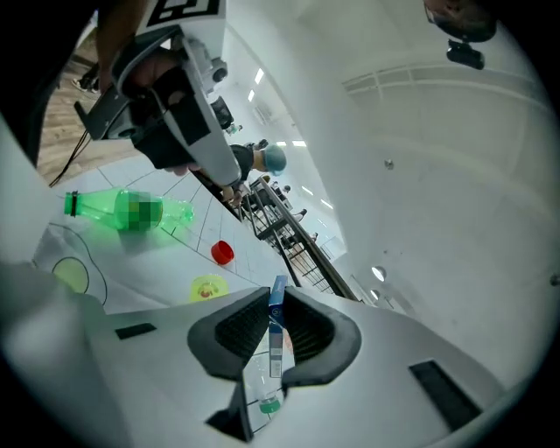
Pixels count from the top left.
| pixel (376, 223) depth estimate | 11.8 ft |
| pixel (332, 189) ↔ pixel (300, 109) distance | 6.2 ft |
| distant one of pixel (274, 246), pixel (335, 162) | pixel (274, 246) |
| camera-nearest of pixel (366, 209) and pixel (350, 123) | pixel (350, 123) |
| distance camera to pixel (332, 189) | 10.0 ft |
